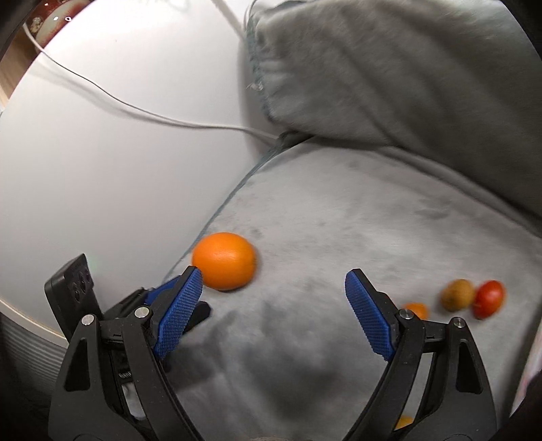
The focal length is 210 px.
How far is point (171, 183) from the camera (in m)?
0.265
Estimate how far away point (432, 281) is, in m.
0.130
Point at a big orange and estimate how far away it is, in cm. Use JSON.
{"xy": [224, 257], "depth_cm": 19.9}
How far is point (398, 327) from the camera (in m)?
0.064
